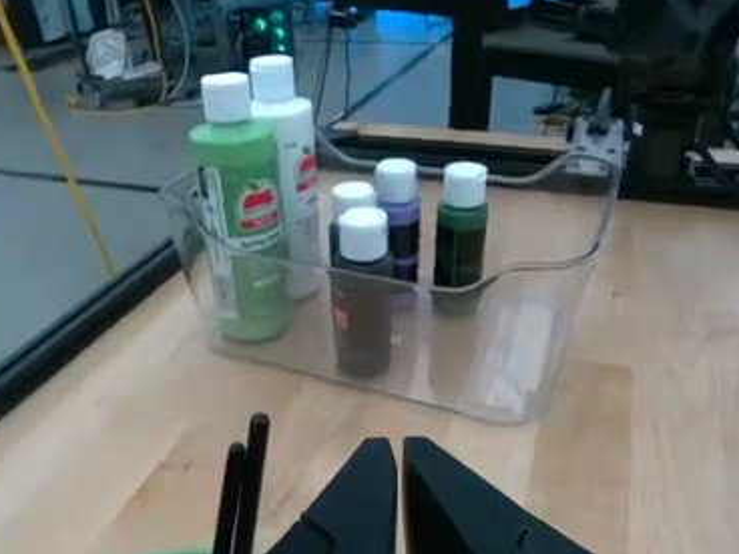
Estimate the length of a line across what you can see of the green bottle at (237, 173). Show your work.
Actual size ≈ 15.6 cm
Edge pixels: (222, 75), (264, 341)
Apparent size = √((264 - 222)² + (341 - 75)²) = 269 px
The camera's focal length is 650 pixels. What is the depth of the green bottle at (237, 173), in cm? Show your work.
Depth = focal length × actual size / apparent size = 650 × 15.6 / 269 = 37.7 cm
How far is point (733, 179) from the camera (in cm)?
58.4
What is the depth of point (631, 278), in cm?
48.9
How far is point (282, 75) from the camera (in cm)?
40.2
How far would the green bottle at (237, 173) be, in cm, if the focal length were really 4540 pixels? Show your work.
Depth = focal length × actual size / apparent size = 4540 × 15.6 / 269 = 263.3 cm
